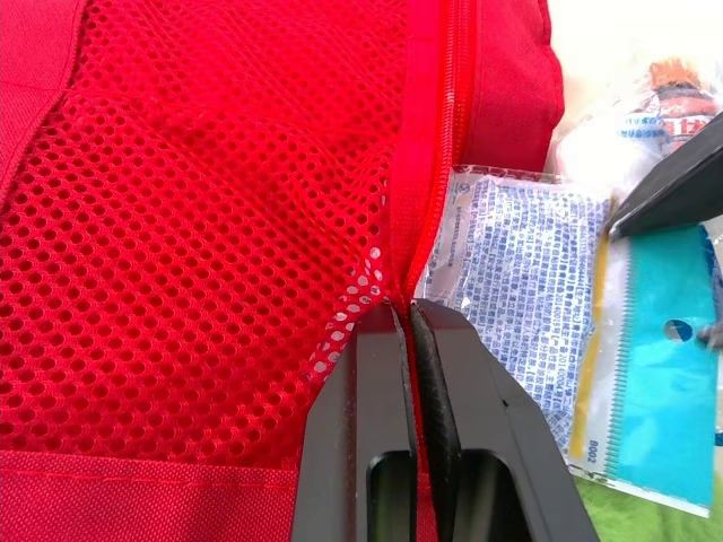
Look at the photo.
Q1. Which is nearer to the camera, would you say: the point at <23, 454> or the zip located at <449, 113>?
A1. The point at <23, 454>

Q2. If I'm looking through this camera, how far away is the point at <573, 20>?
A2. 19.4 centimetres

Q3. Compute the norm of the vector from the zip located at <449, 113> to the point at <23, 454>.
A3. 12.5 centimetres

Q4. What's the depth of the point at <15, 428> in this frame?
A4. 8.6 centimetres

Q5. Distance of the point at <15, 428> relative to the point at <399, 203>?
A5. 9.4 centimetres

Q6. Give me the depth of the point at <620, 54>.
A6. 18.8 centimetres

